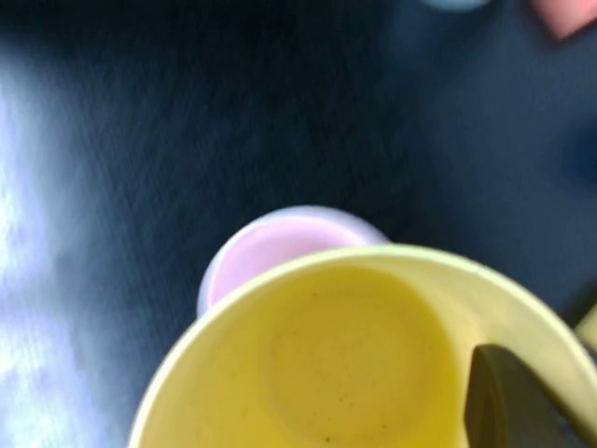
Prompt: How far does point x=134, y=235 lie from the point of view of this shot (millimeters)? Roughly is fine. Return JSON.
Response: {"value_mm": 319}

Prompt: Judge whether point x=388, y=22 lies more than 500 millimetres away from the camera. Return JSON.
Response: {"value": false}

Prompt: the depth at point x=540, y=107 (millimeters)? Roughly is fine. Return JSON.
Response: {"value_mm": 317}

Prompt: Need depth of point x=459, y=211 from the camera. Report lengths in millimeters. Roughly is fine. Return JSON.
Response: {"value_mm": 315}

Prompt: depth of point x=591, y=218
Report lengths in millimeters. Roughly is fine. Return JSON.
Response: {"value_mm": 309}

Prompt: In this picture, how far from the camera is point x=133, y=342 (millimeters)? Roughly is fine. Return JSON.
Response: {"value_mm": 315}

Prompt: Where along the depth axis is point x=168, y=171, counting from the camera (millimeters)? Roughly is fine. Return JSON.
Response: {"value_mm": 319}

